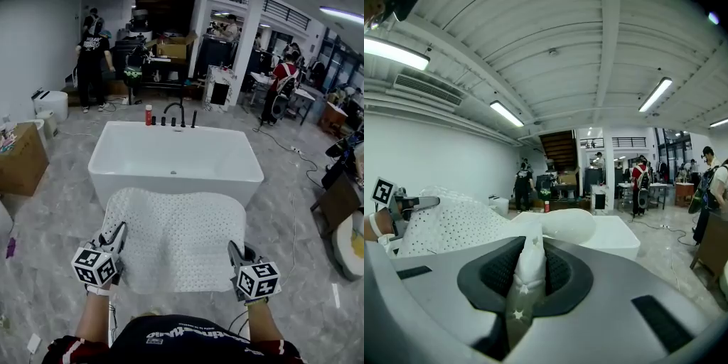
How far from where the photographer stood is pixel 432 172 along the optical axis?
1.507 meters

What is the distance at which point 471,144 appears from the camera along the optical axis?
2498mm

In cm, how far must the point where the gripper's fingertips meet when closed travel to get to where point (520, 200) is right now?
338.6

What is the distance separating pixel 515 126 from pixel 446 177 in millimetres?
2607

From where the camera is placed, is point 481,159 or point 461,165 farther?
point 481,159

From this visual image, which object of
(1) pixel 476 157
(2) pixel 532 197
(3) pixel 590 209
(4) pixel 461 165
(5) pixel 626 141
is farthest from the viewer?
(5) pixel 626 141

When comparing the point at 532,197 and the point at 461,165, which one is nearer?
the point at 461,165

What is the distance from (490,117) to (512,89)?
4.126ft

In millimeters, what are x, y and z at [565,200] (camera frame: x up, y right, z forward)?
(-592, 622, 3384)

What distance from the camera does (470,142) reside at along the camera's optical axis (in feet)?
8.052

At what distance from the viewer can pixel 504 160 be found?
3.897 meters

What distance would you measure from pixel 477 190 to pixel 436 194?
9.706 ft

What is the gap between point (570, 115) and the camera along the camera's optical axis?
2924mm

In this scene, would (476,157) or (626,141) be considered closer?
(476,157)

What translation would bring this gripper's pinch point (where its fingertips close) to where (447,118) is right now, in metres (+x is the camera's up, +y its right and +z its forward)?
(1.384, -1.928, 1.363)

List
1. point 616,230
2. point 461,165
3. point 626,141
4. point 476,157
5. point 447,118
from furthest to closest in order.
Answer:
point 626,141, point 476,157, point 461,165, point 447,118, point 616,230

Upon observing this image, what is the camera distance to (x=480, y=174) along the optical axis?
280.0cm

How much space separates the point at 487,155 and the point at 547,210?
8.944 ft

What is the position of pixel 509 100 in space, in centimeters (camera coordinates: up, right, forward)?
(179.5, -74.9, 194.6)

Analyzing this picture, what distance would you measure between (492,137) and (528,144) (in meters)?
1.750

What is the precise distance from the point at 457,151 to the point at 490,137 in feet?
3.857

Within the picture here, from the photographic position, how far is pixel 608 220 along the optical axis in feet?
4.321

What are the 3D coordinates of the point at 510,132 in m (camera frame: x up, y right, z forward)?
(1.840, -1.263, 3.638)

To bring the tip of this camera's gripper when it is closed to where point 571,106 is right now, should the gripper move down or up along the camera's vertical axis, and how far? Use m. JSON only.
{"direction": "up", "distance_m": 1.987}

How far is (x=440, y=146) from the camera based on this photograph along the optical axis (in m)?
1.666

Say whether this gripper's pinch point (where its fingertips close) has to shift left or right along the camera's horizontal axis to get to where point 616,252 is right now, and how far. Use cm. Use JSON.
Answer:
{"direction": "right", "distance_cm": 63.5}

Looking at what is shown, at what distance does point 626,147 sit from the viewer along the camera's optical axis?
5.168 m
